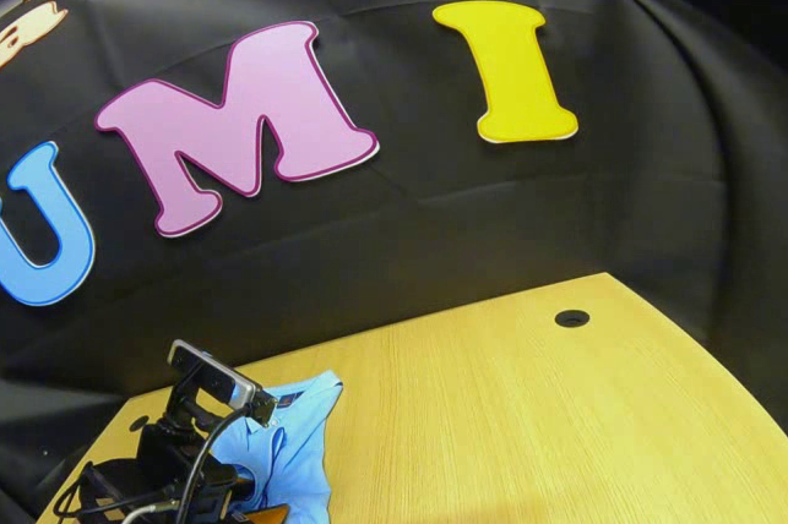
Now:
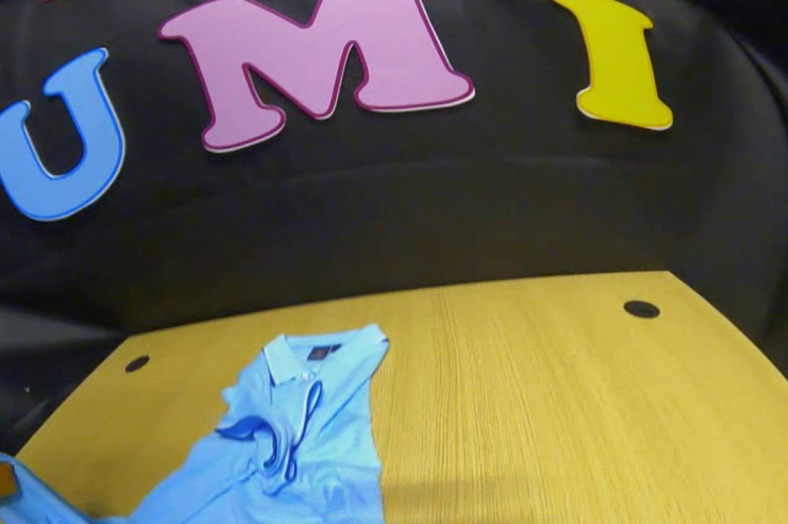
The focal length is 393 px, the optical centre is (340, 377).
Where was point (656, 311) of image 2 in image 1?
[586, 318]
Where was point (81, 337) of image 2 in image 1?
[86, 403]
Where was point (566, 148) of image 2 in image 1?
[476, 178]
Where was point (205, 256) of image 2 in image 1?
[180, 325]
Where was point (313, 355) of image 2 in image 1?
[280, 403]
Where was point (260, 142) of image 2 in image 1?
[204, 224]
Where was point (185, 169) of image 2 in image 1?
[147, 253]
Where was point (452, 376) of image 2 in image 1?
[392, 410]
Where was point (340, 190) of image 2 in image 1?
[281, 255]
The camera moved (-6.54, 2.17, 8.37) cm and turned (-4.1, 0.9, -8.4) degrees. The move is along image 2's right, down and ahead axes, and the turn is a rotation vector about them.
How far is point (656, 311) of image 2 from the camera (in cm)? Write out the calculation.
Match in image 1: (586, 318)
Lens distortion: too large to triangulate
Estimated depth ≈ 39.3 cm
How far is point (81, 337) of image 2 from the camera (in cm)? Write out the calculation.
Match in image 1: (86, 403)
Lens distortion: too large to triangulate
Estimated depth ≈ 72.2 cm
